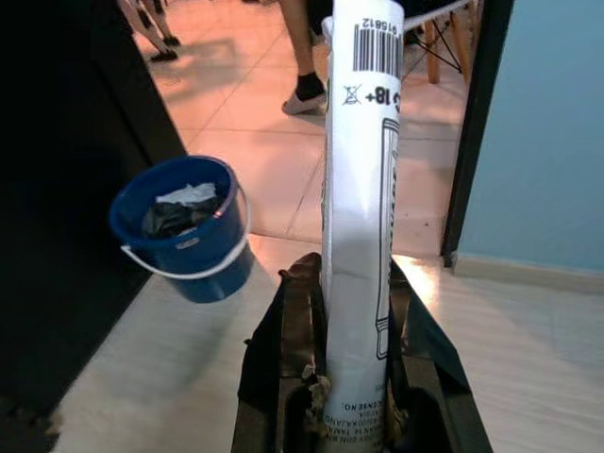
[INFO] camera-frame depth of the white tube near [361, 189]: 2.7 inches
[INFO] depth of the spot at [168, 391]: 33.4 inches
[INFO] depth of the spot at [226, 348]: 35.1 inches
